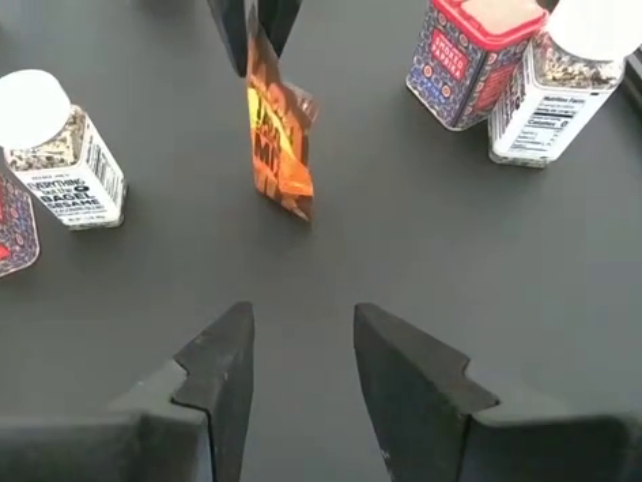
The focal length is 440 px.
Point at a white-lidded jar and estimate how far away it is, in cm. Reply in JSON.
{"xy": [34, 123], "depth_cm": 22.3}
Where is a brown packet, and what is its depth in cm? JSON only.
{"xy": [282, 106], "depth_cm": 22.5}
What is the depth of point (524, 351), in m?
0.254
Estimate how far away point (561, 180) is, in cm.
30.2
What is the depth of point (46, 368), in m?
0.274
